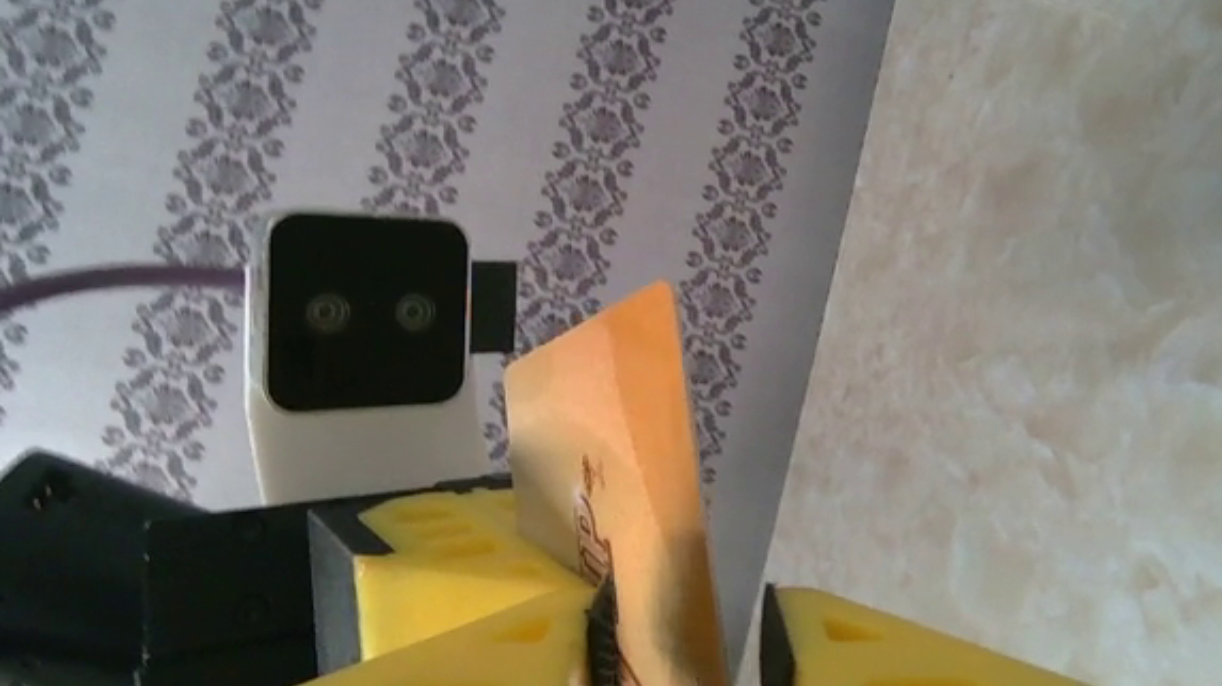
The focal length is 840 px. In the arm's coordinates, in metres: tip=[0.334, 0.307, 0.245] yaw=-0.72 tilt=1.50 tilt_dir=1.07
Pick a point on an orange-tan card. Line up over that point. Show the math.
Orange-tan card: pixel (600, 414)
Where the gripper would land: (688, 628)
Offset right in the image ≈ 0.004 m
Offset up in the image ≈ 0.025 m
Image right, in the arm's axes = (cos(yaw), sin(yaw)) = (cos(-0.72), sin(-0.72)) = (0.752, -0.659)
Image up, in the arm's axes = (-sin(yaw), cos(yaw)) = (0.659, 0.752)
Move = offset right × image right + offset up × image up = 0.004 × (0.752, -0.659) + 0.025 × (0.659, 0.752) = (0.019, 0.016) m
Goal = tip + move = (0.334, 0.307) + (0.019, 0.016) = (0.353, 0.323) m
Distance to move = √(0.019² + 0.016²) = 0.025 m
Lined up before the move (within 0.02 m)? 0.025 ≥ 0.02, so no
